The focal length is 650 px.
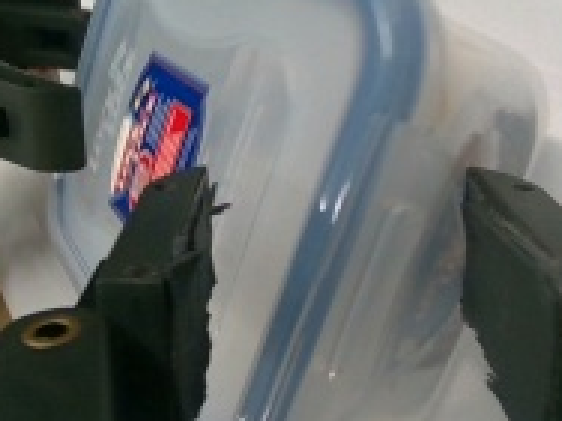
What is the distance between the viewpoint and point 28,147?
0.166 meters

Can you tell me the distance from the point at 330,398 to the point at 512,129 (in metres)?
0.063

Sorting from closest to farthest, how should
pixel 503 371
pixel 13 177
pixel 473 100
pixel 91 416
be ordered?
pixel 91 416
pixel 503 371
pixel 473 100
pixel 13 177

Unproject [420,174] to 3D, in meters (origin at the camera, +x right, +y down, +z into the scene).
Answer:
(0.021, -0.006, 0.099)

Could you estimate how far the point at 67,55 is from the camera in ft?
0.735

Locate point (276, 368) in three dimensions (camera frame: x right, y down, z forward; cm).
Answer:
(-0.1, 2.4, 10.0)

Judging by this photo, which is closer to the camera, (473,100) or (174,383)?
(174,383)

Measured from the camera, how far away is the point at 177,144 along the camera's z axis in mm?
162

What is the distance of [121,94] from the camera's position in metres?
0.184

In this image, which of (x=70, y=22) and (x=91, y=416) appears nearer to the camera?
(x=91, y=416)

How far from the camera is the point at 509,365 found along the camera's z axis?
0.083m

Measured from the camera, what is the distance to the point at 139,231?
0.271 feet

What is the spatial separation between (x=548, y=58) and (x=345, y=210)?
83mm

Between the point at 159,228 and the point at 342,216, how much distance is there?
26 mm

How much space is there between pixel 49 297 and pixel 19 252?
5.0 cm

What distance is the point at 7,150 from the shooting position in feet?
0.561

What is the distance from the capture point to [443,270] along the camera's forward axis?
11.6cm
